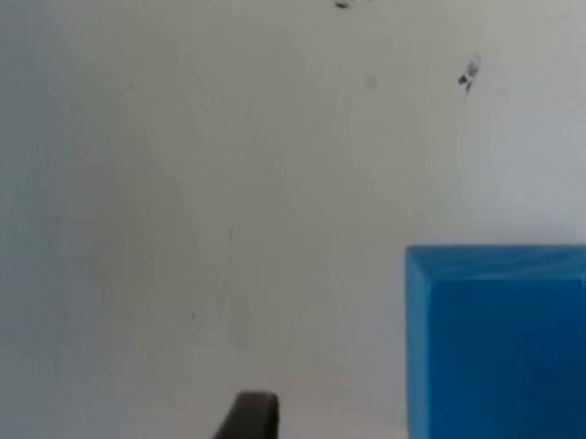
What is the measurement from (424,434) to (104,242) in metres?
0.096

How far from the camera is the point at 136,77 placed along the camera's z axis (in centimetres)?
20.0

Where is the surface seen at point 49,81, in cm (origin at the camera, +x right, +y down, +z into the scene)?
(-6.2, -3.5, 20.2)

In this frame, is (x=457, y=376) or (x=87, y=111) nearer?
(x=457, y=376)

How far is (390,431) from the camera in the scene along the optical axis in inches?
7.97

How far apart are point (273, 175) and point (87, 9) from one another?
6.2cm

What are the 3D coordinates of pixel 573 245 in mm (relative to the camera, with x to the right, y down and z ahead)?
(70, 6, 195)

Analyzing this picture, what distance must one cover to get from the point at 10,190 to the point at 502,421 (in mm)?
135

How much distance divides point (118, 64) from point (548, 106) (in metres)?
0.108

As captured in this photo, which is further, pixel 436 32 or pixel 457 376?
pixel 436 32

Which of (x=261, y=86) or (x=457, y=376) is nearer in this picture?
(x=457, y=376)

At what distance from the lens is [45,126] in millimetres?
203

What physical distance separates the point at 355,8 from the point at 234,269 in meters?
0.072

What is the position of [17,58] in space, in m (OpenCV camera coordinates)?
(-0.070, -0.041, 0.202)

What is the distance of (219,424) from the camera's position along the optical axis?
206 mm

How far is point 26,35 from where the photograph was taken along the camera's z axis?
0.661 feet

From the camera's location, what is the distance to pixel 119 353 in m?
0.206

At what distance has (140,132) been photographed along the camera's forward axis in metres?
0.201

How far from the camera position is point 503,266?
16.5cm

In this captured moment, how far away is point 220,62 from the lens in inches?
7.80
